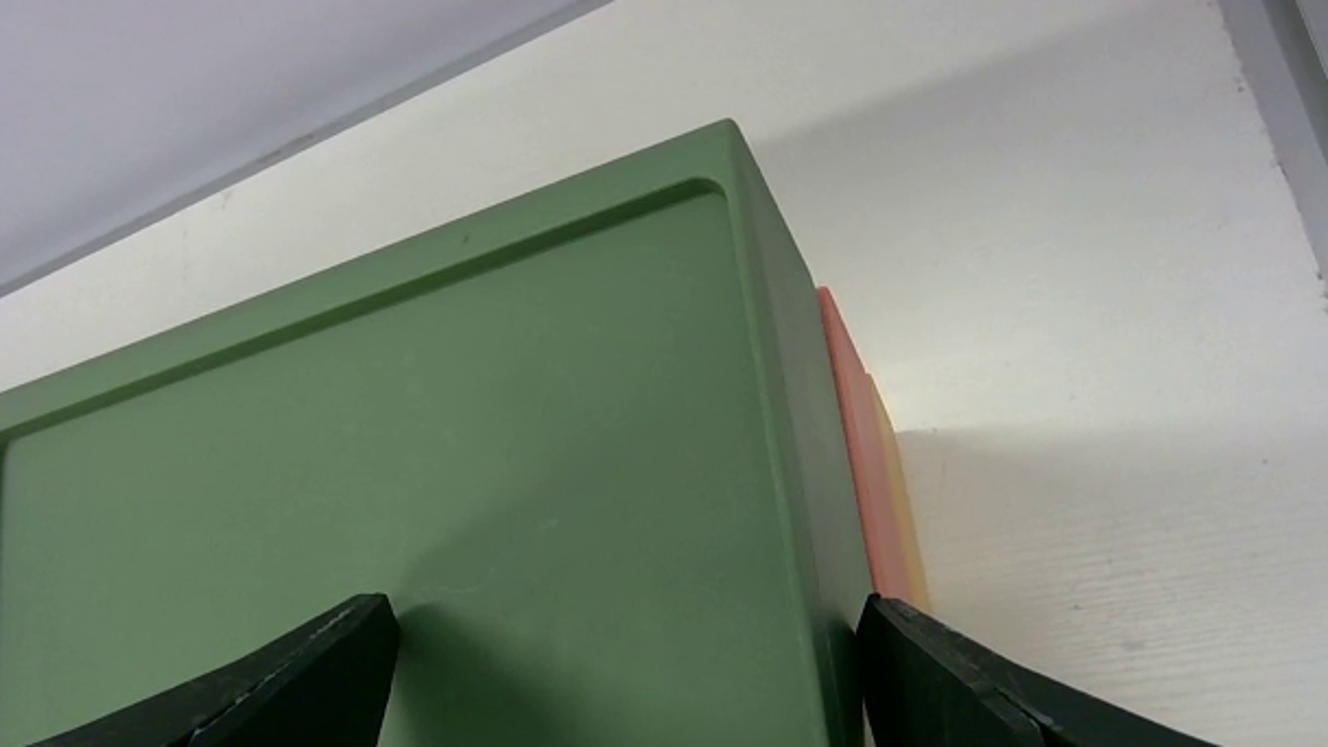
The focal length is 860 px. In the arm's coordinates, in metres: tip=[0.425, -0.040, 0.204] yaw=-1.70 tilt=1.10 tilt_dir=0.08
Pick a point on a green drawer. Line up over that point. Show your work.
Green drawer: pixel (544, 422)
Spot straight below the gripper: (621, 614)
Error right in the picture ≈ -0.008 m
Error up in the picture ≈ 0.032 m
Picture right, in the arm's axes = (cos(yaw), sin(yaw)) = (cos(-1.70), sin(-1.70)) = (-0.129, -0.992)
Picture up, in the arm's axes = (-sin(yaw), cos(yaw)) = (0.992, -0.129)
Move = error right × picture right + error up × picture up = -0.008 × (-0.129, -0.992) + 0.032 × (0.992, -0.129) = (0.033, 0.004) m
Target = tip + move = (0.425, -0.040) + (0.033, 0.004) = (0.458, -0.036) m
Distance to move = √(0.033² + 0.004²) = 0.033 m
Lined up to begin with (within 0.02 m)? 0.033 ≥ 0.02, so no
